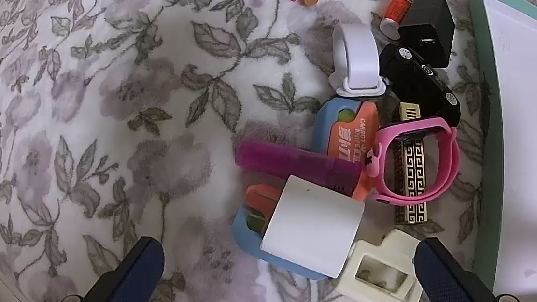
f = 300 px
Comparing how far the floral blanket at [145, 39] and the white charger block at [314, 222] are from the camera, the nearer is the white charger block.
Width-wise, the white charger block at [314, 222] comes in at 41 mm.
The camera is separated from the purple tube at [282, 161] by 177 mm.
